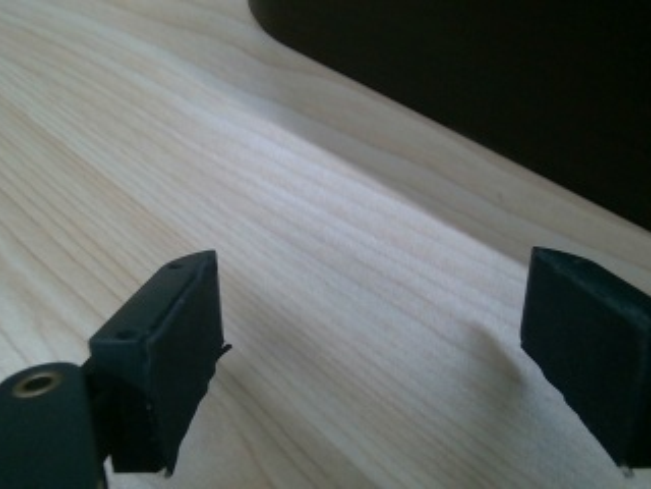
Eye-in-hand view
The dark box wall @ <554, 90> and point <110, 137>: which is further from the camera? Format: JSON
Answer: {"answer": "point <110, 137>"}
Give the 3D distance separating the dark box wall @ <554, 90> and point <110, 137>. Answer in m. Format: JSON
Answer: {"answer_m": 0.134}
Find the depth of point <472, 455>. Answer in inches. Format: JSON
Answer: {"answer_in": 3.9}
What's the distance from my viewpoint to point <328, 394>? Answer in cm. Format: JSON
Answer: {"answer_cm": 10.6}
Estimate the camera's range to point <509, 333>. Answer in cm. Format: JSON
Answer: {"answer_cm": 11.3}
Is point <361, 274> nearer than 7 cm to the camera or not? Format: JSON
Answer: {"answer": false}
